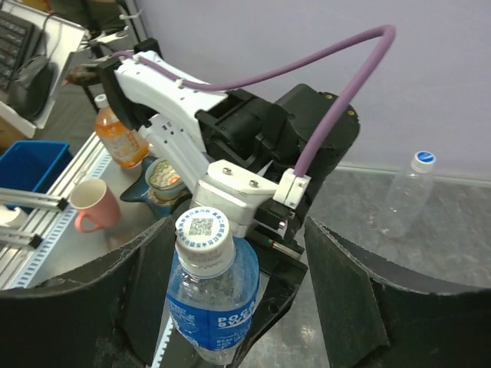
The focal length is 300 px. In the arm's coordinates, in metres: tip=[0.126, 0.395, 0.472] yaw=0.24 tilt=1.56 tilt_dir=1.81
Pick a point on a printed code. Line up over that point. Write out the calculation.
Printed code: pixel (202, 226)
Where the gripper would land: (246, 261)
Error right in the picture ≈ -0.020 m
Error up in the picture ≈ 0.003 m
Picture right, in the arm's axes = (cos(yaw), sin(yaw)) = (cos(0.24), sin(0.24)) = (0.971, 0.238)
Picture up, in the arm's axes = (-sin(yaw), cos(yaw)) = (-0.238, 0.971)
Move = error right * picture right + error up * picture up = -0.020 * (0.971, 0.238) + 0.003 * (-0.238, 0.971) = (-0.020, -0.002) m
Target = tip + move = (0.126, 0.395) + (-0.020, -0.002) = (0.106, 0.393) m
Distance to move = sqrt((-0.020)^2 + (-0.002)^2) = 0.02010 m
Lined up before moving (within 0.02 m)? 0.02010 >= 0.02, so no
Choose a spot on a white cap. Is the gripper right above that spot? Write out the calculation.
White cap: pixel (205, 247)
Where the gripper would land: (246, 261)
Error right in the picture ≈ -0.018 m
Error up in the picture ≈ -0.009 m (measured in the arm's xy plane; from this camera angle, the point appears above the landing spot)
Picture right, in the arm's axes = (cos(yaw), sin(yaw)) = (cos(0.24), sin(0.24)) = (0.971, 0.238)
Picture up, in the arm's axes = (-sin(yaw), cos(yaw)) = (-0.238, 0.971)
Move = error right * picture right + error up * picture up = -0.018 * (0.971, 0.238) + (-0.009) * (-0.238, 0.971) = (-0.015, -0.013) m
Target = tip + move = (0.126, 0.395) + (-0.015, -0.013) = (0.111, 0.382) m
Distance to move = sqrt((-0.015)^2 + (-0.013)^2) = 0.01985 m
Lined up (within 0.02 m)? 0.01985 < 0.02, so yes
